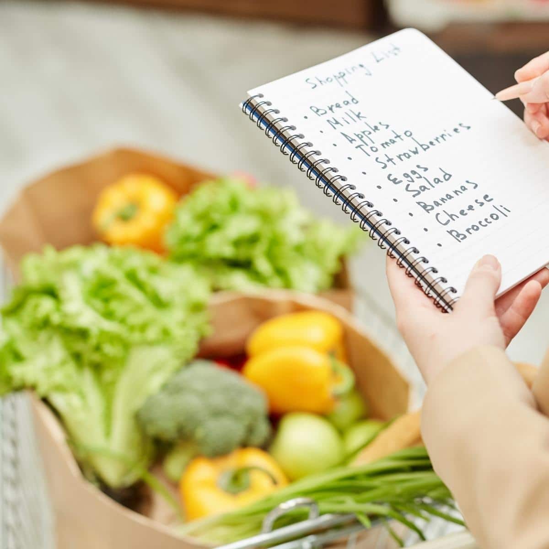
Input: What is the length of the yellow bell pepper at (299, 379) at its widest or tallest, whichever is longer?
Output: I'd put the yellow bell pepper at (299, 379) at 115 millimetres.
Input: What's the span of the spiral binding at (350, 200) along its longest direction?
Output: 205 millimetres, roughly.
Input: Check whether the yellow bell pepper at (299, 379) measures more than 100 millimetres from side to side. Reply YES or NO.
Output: NO
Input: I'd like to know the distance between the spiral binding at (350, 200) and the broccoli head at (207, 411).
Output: Around 389 millimetres, point to point.
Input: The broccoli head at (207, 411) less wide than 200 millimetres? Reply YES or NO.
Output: YES
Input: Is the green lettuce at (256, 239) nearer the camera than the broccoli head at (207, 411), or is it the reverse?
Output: The broccoli head, I think.
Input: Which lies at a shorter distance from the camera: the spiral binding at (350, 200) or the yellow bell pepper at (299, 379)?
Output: Should be the spiral binding.
